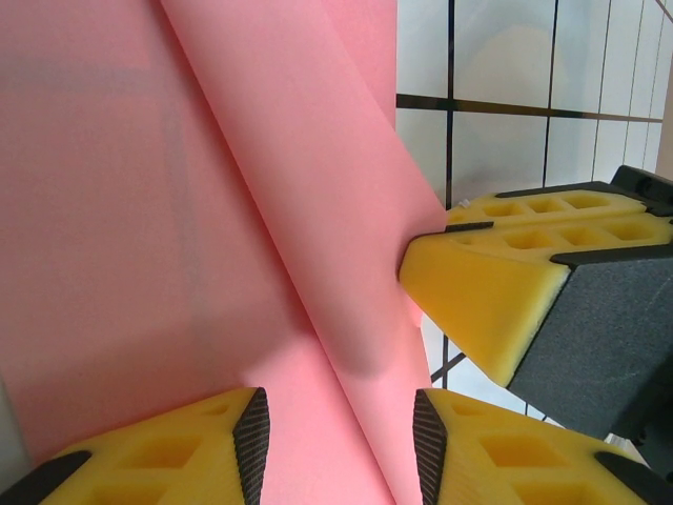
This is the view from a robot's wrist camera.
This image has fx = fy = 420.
Let me know the depth of the spot at pixel (390, 382). Tell me briefly.
Answer:
Roughly 5 inches.
Order the spot at pixel (546, 254) and the spot at pixel (83, 113) by distance to the camera: which is closest? Tell me briefly.
Answer:
I'd say the spot at pixel (83, 113).
Let me check the distance from the spot at pixel (83, 113) to the spot at pixel (390, 382). Tell me briefly.
Answer:
Around 4 inches, point to point.
Which one is farther, camera-wise: the spot at pixel (188, 180) or the spot at pixel (383, 389)? Tell me briefly.
Answer:
The spot at pixel (383, 389), it's more distant.
